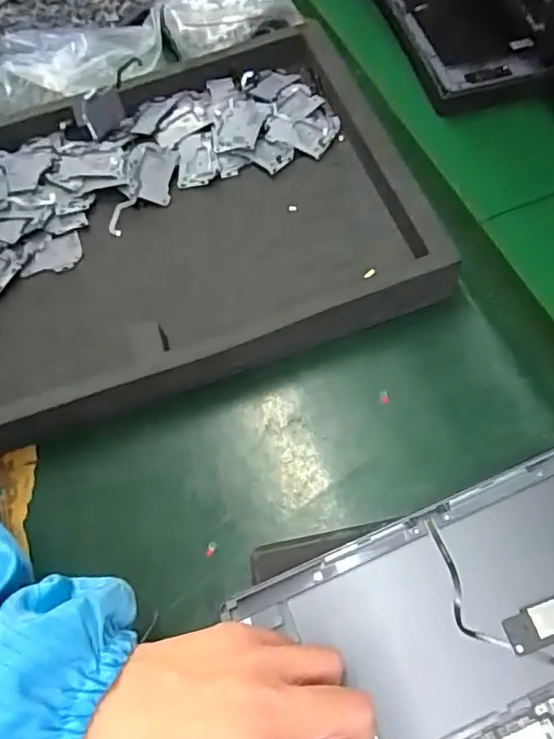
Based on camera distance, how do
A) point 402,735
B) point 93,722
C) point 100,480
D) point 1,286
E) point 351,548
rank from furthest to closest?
1. point 1,286
2. point 100,480
3. point 351,548
4. point 402,735
5. point 93,722

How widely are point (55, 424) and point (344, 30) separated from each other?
0.522 m

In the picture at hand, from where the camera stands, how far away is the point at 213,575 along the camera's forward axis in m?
0.340

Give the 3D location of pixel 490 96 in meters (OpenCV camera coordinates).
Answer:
(0.190, -0.242, 0.509)

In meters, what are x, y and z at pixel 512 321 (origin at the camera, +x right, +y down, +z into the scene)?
(0.164, -0.034, 0.395)

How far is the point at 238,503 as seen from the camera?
358 mm

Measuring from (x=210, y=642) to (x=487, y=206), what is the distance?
383 millimetres

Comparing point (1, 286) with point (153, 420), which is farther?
point (1, 286)

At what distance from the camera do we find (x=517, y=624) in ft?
0.957

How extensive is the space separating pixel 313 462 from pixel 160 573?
0.368 feet

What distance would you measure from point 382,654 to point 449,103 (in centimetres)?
44.9

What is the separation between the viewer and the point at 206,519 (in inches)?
14.05

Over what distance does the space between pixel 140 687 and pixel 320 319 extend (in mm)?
231

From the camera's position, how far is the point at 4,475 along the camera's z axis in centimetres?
39.4

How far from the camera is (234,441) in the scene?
38.0 cm

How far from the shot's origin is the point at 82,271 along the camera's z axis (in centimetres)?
44.9

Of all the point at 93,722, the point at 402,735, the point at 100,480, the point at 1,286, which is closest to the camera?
the point at 93,722

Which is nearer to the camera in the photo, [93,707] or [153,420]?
[93,707]

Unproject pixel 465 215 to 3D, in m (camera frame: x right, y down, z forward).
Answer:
(0.146, -0.119, 0.441)

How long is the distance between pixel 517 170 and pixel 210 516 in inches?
14.54

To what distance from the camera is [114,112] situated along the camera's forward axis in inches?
19.41

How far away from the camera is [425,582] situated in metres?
0.310

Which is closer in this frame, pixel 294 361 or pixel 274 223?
pixel 294 361
